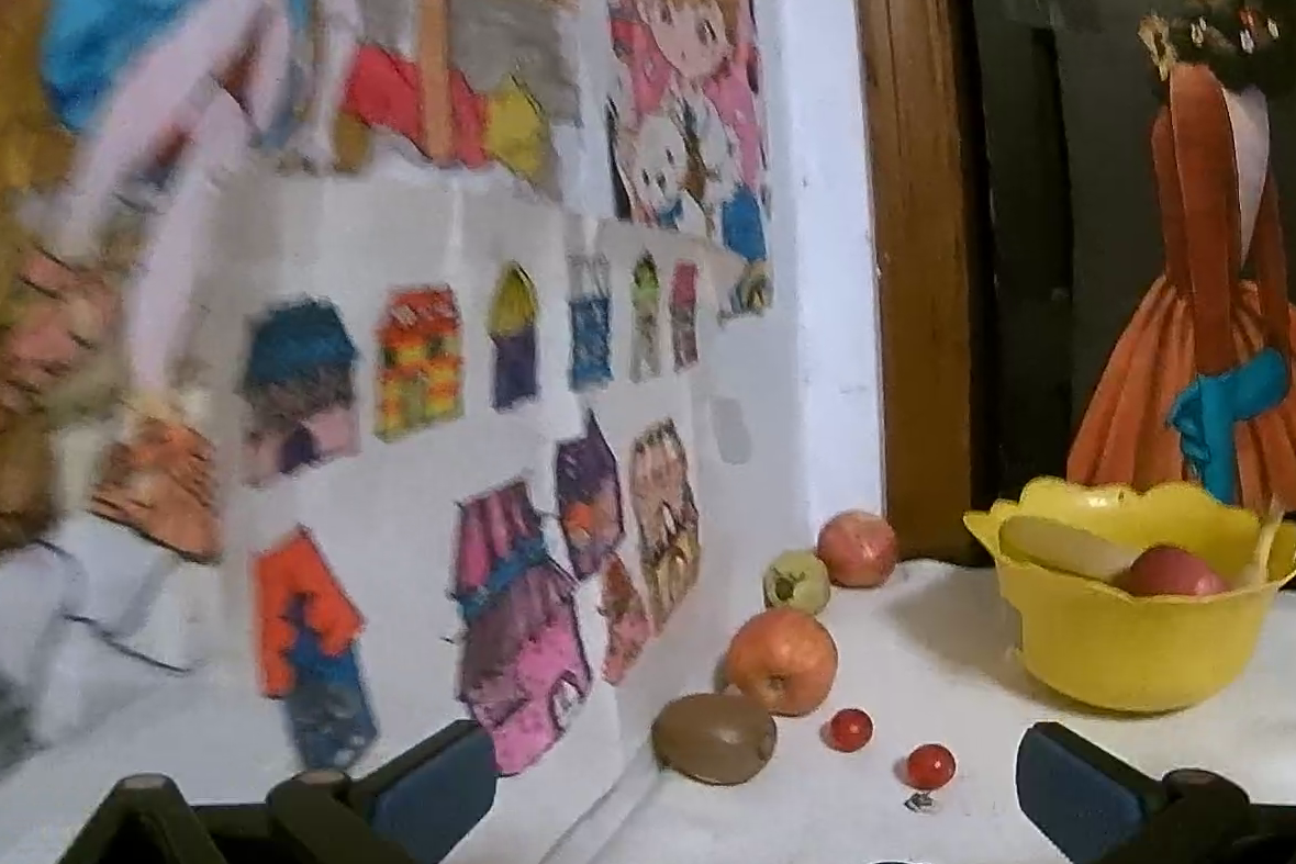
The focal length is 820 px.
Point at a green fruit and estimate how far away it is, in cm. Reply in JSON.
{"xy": [794, 580], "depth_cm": 61.3}
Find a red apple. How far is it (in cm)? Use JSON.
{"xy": [782, 659], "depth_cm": 47.5}
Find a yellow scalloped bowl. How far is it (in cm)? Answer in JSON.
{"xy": [1112, 649], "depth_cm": 41.8}
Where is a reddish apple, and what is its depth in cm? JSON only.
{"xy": [1166, 569], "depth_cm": 41.6}
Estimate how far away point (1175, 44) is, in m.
0.815
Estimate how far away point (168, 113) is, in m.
0.146
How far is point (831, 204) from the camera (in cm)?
66.9
